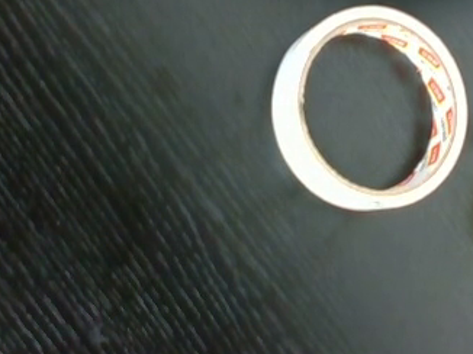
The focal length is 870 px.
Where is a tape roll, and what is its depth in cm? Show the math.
Pixel: (386, 25)
Edges: (352, 9), (386, 208)
Size in the image = sqrt((386 - 352)**2 + (208 - 9)**2) = 202 px
Actual size ~ 9.9 cm
Depth = focal length * actual size / size in the image = 870 * 9.9 / 202 = 42.6 cm
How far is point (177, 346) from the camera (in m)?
0.40
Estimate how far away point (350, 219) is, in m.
0.44
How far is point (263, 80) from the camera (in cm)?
43.0
